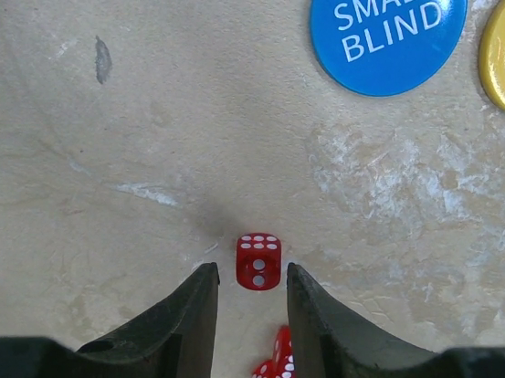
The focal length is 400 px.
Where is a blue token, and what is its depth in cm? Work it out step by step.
Pixel: (383, 40)
Edges: (314, 48), (454, 48)
Apparent size = 454 − 314 = 140 px
Real size ≈ 4.6 cm
Distance = focal length × real size / apparent size = 400 × 4.6 / 140 = 13.1 cm
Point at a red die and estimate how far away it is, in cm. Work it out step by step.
Pixel: (259, 246)
Edges: (258, 233), (258, 289)
Apparent size = 289 − 233 = 56 px
Real size ≈ 2.3 cm
Distance = focal length × real size / apparent size = 400 × 2.3 / 56 = 16.4 cm
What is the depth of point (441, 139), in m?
0.147
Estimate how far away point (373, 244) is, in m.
0.166
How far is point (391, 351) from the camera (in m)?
0.070
